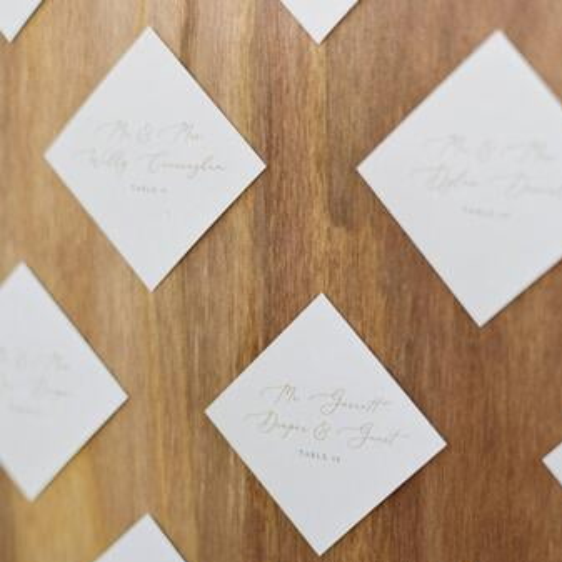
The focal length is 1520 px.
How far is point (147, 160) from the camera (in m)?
0.502
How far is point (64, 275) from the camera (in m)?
0.524
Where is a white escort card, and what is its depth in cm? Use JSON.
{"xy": [492, 179], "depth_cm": 44.9}
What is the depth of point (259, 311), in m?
0.487
